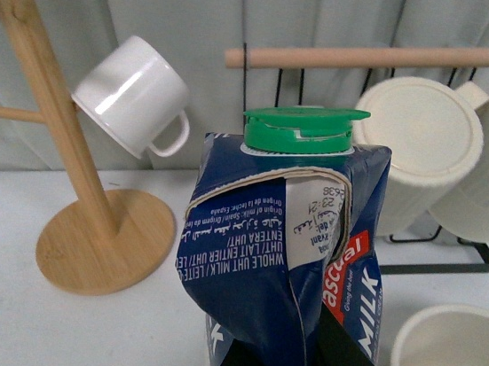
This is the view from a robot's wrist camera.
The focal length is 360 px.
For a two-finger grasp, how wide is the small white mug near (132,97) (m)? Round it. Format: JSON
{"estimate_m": 0.09}
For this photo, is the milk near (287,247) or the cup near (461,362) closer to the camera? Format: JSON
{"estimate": "milk"}
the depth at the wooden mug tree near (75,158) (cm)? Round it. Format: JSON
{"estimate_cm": 27}
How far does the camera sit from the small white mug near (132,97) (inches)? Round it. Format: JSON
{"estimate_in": 10}
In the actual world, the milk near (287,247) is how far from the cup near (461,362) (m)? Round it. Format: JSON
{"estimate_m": 0.23}
